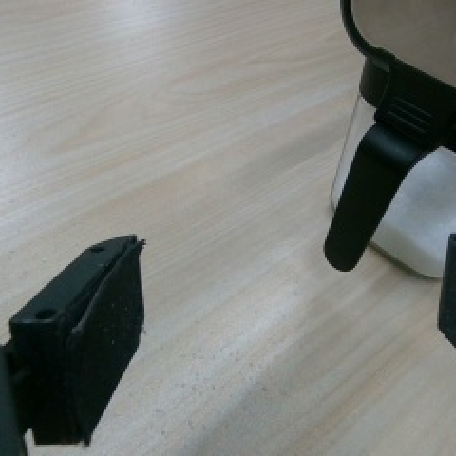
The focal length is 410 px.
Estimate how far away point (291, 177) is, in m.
0.23
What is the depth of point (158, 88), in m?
0.28
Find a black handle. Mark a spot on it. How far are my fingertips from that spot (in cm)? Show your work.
Where the fingertips would meet: at (295, 255), depth ≈ 11.4 cm
Black handle: at (386, 156), depth ≈ 13.1 cm
Forward = object depth − fingertip depth = 13.1 − 11.4 = 1.7 cm
Right of the fingertips ≈ 3.1 cm
Down from the fingertips ≈ -3.0 cm
Total distance = √(forward² + right² + down²) = √(1.7² + 3.1² + (-3.0)²) = 4.6 cm
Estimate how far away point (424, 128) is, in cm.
12.7
